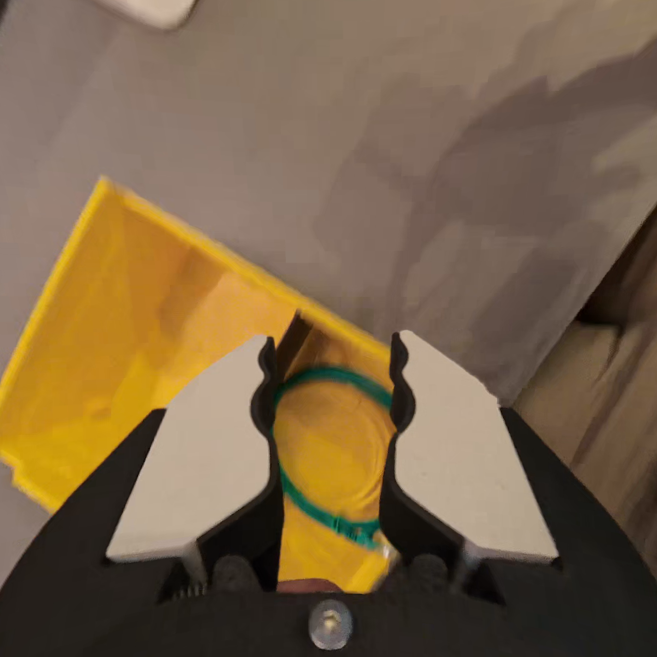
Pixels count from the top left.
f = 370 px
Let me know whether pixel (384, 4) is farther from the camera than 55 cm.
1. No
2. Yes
1
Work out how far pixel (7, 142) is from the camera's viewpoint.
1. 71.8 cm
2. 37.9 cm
2
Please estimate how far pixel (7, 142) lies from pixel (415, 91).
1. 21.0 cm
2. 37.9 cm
2
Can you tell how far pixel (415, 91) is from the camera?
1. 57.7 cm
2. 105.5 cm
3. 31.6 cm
3
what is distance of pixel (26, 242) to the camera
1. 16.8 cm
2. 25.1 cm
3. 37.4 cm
3
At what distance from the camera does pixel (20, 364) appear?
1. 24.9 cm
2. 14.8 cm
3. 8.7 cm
1
